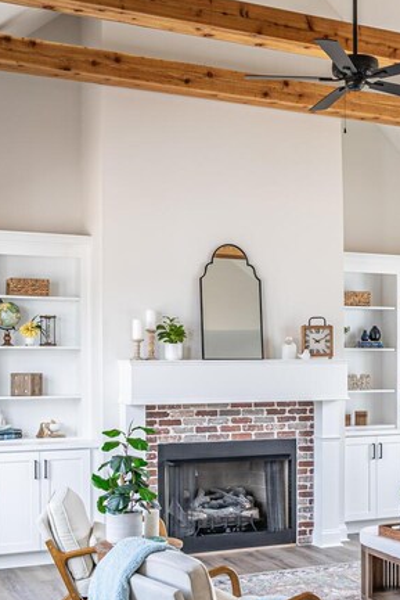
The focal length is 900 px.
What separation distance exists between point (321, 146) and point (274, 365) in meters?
1.98

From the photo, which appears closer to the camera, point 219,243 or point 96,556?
point 96,556

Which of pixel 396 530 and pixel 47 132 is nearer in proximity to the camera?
pixel 396 530

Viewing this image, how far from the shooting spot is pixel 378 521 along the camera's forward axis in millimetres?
8105

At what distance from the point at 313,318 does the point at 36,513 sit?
2.77 m

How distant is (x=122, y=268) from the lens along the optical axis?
716cm

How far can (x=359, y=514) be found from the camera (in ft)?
26.0

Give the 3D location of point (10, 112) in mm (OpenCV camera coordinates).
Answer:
(-1501, -1483, 7580)

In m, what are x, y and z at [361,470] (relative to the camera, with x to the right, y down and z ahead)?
(1.46, 1.54, 7.97)

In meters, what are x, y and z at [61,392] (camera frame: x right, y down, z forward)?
(-1.14, 0.78, 7.62)

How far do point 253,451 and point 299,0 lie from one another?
383 cm

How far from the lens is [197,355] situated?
23.9 ft

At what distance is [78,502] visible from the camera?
5.71 meters

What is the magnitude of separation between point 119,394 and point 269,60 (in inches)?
121

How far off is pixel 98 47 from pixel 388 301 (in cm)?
361

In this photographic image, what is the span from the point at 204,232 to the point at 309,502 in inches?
96.2

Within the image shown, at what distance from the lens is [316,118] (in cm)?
785

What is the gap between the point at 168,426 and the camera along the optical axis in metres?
7.15

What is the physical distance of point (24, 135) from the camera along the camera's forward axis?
7608mm

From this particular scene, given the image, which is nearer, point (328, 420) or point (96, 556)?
point (96, 556)

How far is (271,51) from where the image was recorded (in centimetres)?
780
